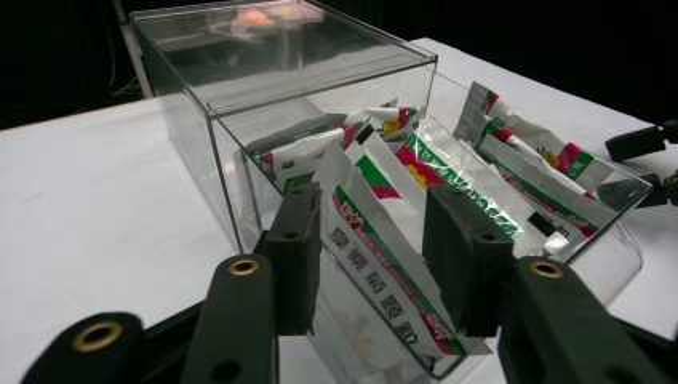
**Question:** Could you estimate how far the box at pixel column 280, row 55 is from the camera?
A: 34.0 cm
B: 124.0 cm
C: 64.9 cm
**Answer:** A: 34.0 cm

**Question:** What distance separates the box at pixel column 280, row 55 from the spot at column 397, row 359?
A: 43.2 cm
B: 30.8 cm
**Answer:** B: 30.8 cm

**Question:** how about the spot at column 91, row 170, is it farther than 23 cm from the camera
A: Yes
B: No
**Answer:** A: Yes

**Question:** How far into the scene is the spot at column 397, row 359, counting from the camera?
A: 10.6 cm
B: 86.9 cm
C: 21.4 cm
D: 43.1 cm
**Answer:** A: 10.6 cm

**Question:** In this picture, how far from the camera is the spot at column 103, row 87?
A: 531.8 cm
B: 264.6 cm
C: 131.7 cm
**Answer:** C: 131.7 cm

